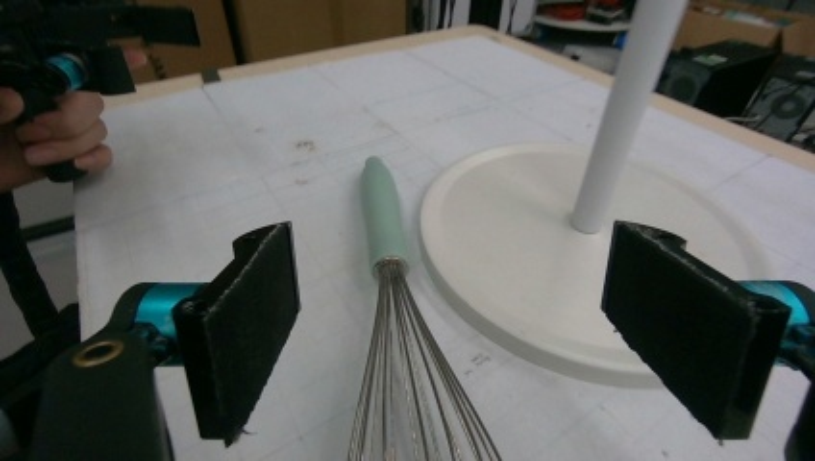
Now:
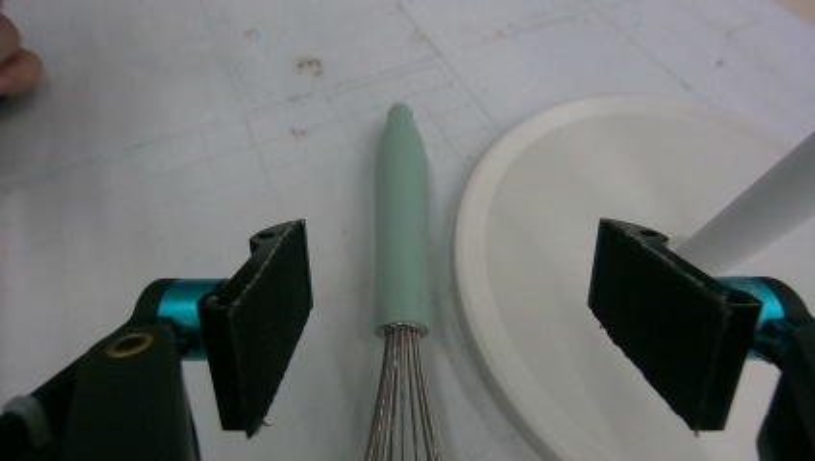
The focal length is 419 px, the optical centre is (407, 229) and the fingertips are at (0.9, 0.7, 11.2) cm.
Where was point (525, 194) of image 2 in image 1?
[466, 199]
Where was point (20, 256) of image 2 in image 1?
[100, 267]
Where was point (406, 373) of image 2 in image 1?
[397, 295]
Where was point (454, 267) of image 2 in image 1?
[423, 246]
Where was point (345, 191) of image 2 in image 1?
[338, 211]
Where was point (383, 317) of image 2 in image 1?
[376, 258]
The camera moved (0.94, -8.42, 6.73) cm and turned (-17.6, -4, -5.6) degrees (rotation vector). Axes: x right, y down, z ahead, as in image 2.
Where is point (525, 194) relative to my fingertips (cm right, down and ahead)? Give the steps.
Match in image 1: (466, 199)
Lens distortion: small
Without the rotation = (466, 199) rotated by (17.6, 4, 5.6) degrees = (511, 69)
Disparity in y = 69 − 194 = -125 px
Pixels from centre = 69 − 229 = -160 px
Depth = (focal length × move down − pixels from centre × move ahead) / disparity = (419 × (-8.42) − (-160) × 6.73) / (-125) = (-3527.98 − (-1076.8)) / (-125) = -2451.18 / (-125) = 19.6 cm
Right of the camera = (x − centre x) × depth / focal length = (525 − 407) × 19.6 / 419 = 5.5 cm
Down from the camera = (y − centre y) × depth / focal length = (194 − 229) × 19.6 / 419 = -1.6 cm
From the fingertips = (right, down, depth) − fingertips = (5.5, -1.6, 19.6) − (0.9, 0.7, 11.2) = (4.6, -2.3, 8.4) cm
Is that point where the fingertips would close? no
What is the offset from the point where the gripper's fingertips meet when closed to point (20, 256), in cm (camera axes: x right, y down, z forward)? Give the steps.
Match in image 1: (100, 267)
Lens distortion: small
Without the rotation = (100, 267) rotated by (17.6, 4, 5.6) degrees = (139, 109)
Disparity in y = 109 − 256 = -147 px
Pixels from centre = 109 − 229 = -120 px
Depth = (focal length × move down − pixels from centre × move ahead) / disparity = (419 × (-8.42) − (-120) × 6.73) / (-147) = (-3527.98 − (-807.6)) / (-147) = -2720.38 / (-147) = 18.5 cm
Right of the camera ≈ -17.3 cm
Down from the camera ≈ 1.2 cm
From the fingertips = (right, down, depth) − fingertips = (-17.3, 1.2, 18.5) − (0.9, 0.7, 11.2) = (-18.2, 0.5, 7.3) cm
Is that point where the fingertips would close? no
